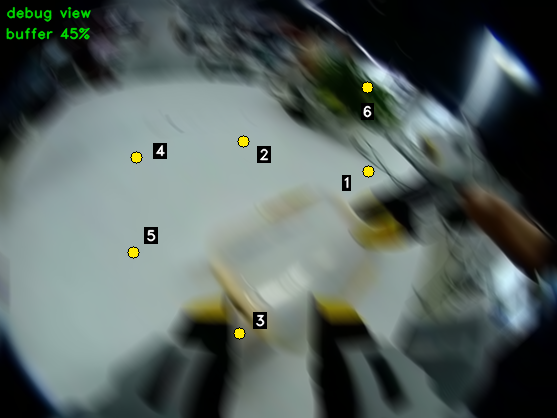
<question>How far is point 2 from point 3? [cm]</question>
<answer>around 34.8 centimeters</answer>
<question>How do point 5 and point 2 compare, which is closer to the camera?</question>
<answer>point 5</answer>
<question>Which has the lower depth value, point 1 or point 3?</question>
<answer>point 3</answer>
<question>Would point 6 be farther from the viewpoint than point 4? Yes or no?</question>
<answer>yes</answer>
